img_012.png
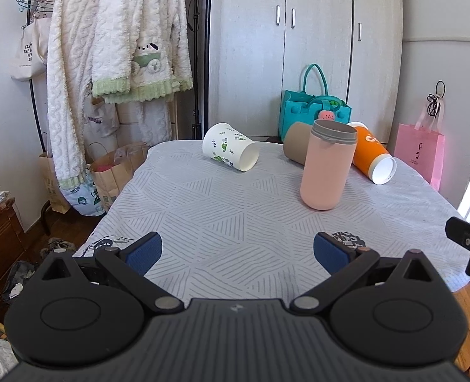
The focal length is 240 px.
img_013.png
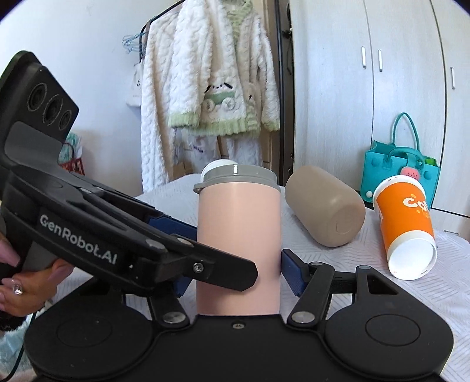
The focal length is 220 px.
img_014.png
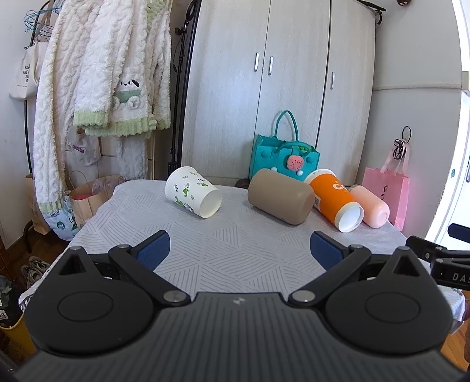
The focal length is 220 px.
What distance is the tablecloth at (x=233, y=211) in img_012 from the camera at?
30.6 centimetres.

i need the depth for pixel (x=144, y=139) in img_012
106.6 centimetres.

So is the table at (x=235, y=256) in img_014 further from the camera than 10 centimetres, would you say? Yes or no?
Yes.

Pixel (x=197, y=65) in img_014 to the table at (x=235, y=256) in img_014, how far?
92.2 centimetres.

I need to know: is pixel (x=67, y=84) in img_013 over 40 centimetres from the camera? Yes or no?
Yes.

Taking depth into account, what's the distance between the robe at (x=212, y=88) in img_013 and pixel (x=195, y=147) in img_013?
67.5 centimetres.

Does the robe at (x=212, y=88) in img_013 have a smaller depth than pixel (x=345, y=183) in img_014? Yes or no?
Yes.

